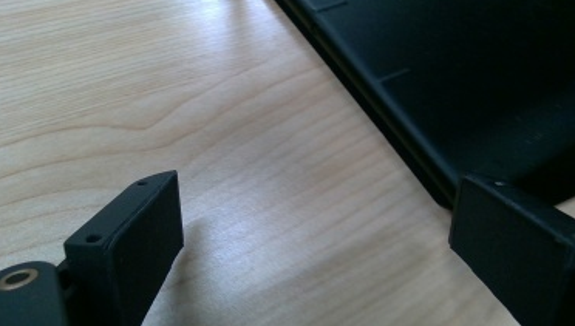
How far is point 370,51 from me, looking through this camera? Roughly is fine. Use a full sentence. Along the camera's viewing axis, point 370,51 is 14 centimetres out.
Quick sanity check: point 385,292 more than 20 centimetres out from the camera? no
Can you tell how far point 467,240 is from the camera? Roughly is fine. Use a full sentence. The camera is separated from point 467,240 by 9 centimetres.
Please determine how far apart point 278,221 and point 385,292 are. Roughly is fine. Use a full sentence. distance from point 278,221 to point 385,292 is roughly 4 centimetres
